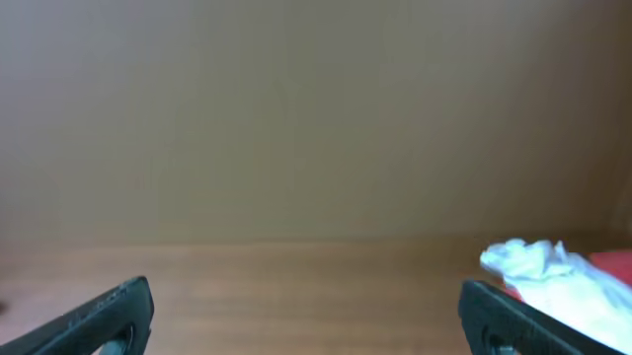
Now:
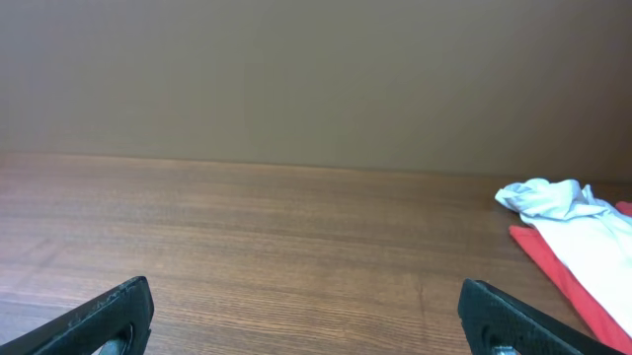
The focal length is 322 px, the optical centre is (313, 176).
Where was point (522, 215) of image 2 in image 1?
[505, 277]
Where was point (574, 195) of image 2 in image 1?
[546, 256]
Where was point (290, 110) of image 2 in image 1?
[289, 193]
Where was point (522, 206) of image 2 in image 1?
[504, 269]
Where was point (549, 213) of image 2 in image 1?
[527, 274]
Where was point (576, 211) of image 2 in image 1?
[550, 271]
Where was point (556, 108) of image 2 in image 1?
[522, 173]
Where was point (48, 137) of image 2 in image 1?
[71, 232]
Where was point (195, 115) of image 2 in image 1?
[203, 204]
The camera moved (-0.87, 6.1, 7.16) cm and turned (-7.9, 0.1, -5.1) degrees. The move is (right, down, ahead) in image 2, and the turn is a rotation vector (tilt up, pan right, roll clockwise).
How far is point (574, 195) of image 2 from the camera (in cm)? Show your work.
In image 1: (546, 256)
Lens distortion: small
Corrected for the turn = (546, 256) rotated by (7.9, -0.1, 5.1) degrees = (533, 230)
Disparity in x = 533 - 574 = -41 px
Pixels from centre = 533 - 313 = 220 px
Depth = (focal length · move right - pixels from centre · move ahead) / disparity = (322 · (-0.87) - 220 · 7.16) / (-41) = (-280.14 - 1575.2) / (-41) = -1855.34 / (-41) = 45.3 cm
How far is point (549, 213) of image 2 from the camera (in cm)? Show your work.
In image 1: (527, 274)
Lens distortion: small
Corrected for the turn = (527, 274) rotated by (7.9, -0.1, 5.1) degrees = (511, 245)
Disparity in x = 511 - 549 = -38 px
Pixels from centre = 511 - 313 = 198 px
Depth = (focal length · move right - pixels from centre · move ahead) / disparity = (322 · (-0.87) - 198 · 7.16) / (-38) = (-280.14 - 1417.68) / (-38) = -1697.82 / (-38) = 44.7 cm
